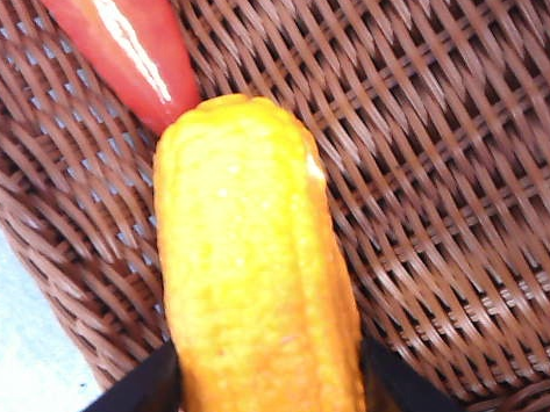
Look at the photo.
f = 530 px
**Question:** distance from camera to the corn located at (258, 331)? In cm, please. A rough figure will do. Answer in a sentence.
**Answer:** Along the camera's viewing axis, the corn located at (258, 331) is 11 cm out.

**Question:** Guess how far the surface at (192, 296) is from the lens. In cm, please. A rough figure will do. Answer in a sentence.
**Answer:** The surface at (192, 296) lies at roughly 11 cm from the camera.

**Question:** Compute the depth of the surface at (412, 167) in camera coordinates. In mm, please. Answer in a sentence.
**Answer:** Relative to the camera, the surface at (412, 167) sits at a depth of 147 mm.

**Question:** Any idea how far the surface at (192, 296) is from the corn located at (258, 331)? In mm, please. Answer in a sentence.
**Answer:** The actual distance between the surface at (192, 296) and the corn located at (258, 331) is close to 16 mm.

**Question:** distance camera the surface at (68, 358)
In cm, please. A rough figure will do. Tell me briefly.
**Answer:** The surface at (68, 358) is at a depth of 22 cm.

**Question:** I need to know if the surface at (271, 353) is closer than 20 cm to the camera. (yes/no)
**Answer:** Yes.

